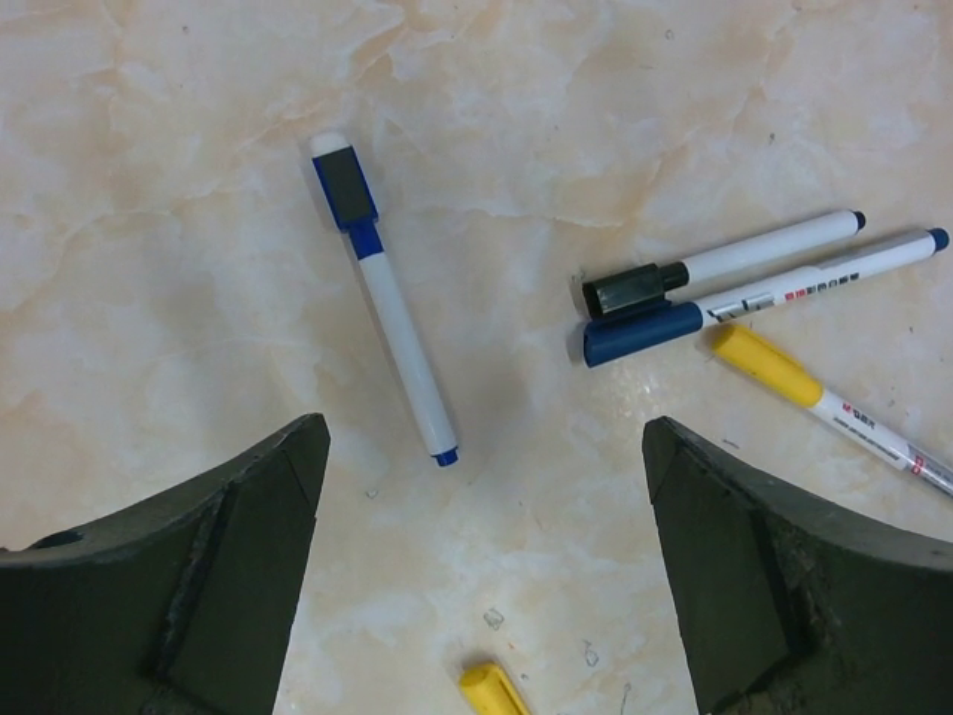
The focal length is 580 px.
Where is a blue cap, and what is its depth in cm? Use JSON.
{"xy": [346, 185], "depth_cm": 17.5}
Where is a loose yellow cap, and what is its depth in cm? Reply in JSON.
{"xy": [492, 690], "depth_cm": 19.4}
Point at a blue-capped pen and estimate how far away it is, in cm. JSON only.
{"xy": [641, 335], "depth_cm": 19.3}
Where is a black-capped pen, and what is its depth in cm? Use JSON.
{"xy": [633, 288], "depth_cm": 19.0}
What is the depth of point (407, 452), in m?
0.195
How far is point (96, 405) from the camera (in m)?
0.181
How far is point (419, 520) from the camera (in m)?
0.197
